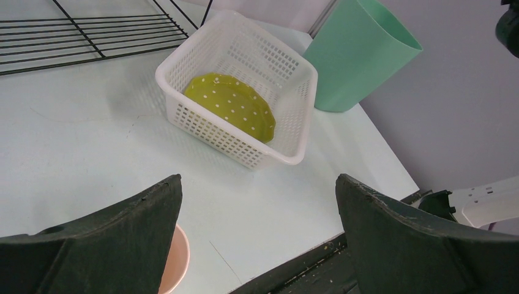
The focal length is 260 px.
Quick check: the white basket wider than 7 inches?
Answer: Yes
In this picture, how far from the camera is the white basket? No need to be exact.
Answer: 25 inches
